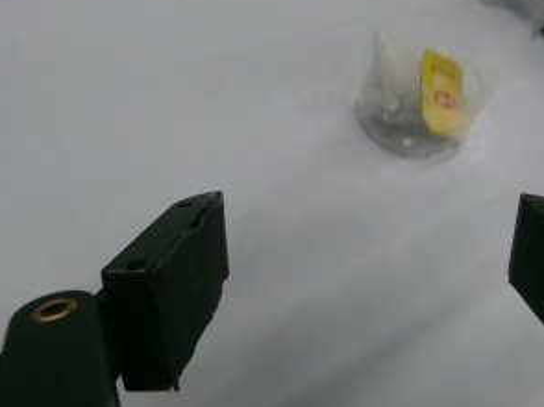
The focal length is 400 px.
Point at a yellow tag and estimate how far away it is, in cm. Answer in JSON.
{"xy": [443, 71], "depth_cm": 16.1}
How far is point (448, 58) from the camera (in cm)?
16.3
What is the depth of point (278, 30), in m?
0.203
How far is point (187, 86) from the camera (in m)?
0.176
